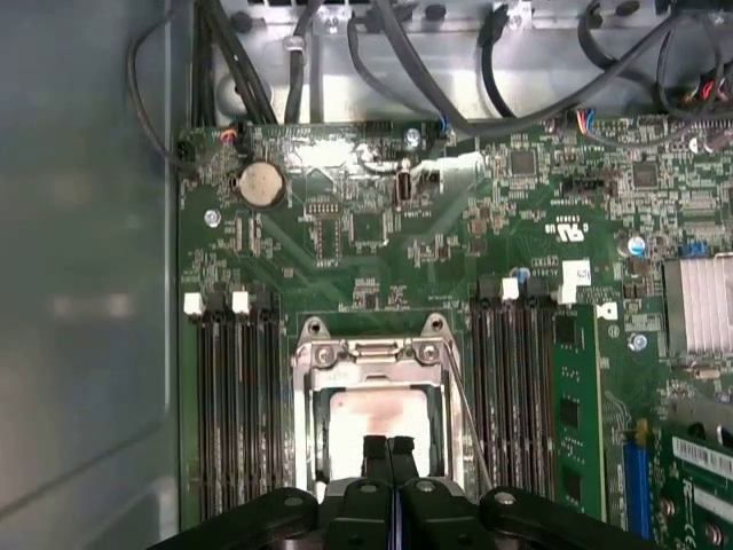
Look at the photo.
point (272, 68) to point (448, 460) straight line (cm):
21
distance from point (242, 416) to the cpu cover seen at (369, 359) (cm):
6
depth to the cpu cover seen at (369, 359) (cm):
20
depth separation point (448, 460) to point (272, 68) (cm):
3
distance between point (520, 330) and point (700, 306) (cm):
8
